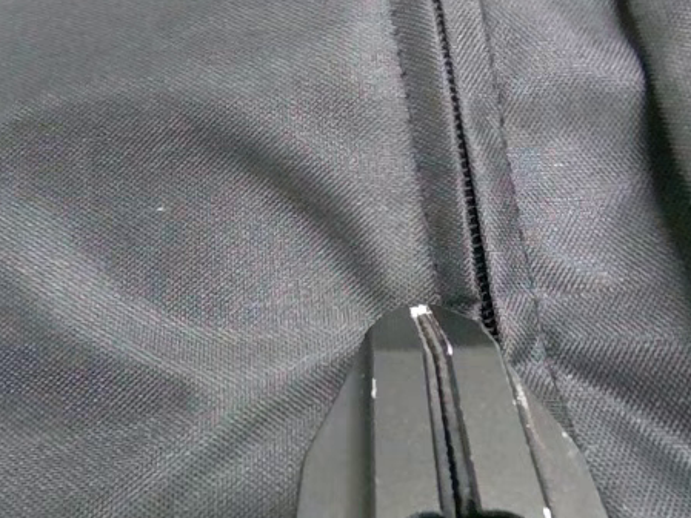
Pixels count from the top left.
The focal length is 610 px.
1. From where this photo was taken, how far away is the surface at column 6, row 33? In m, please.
approx. 0.144 m
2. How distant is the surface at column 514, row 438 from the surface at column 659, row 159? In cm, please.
approx. 6.7 cm
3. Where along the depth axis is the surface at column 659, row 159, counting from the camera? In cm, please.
approx. 10.6 cm
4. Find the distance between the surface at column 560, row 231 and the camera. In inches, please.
approx. 4.1 in
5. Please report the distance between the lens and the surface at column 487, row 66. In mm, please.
approx. 112 mm
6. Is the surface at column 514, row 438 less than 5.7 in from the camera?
yes
